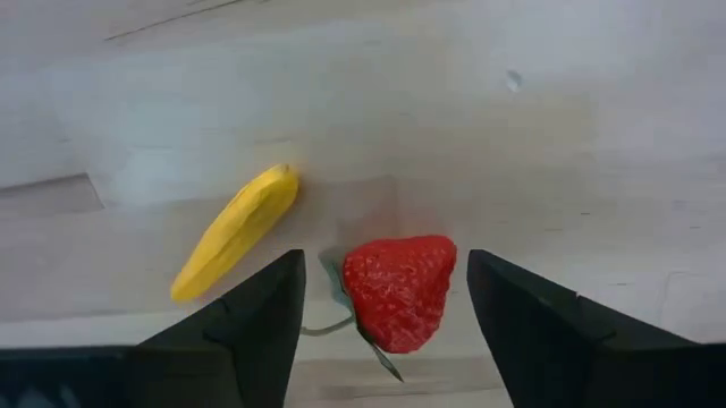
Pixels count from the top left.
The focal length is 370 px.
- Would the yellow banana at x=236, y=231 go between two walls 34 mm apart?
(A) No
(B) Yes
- (B)
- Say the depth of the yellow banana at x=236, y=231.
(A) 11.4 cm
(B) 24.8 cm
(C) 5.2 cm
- (A)
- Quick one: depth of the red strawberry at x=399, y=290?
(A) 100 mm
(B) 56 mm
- (A)
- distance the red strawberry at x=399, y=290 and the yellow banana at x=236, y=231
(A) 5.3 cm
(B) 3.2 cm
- (A)
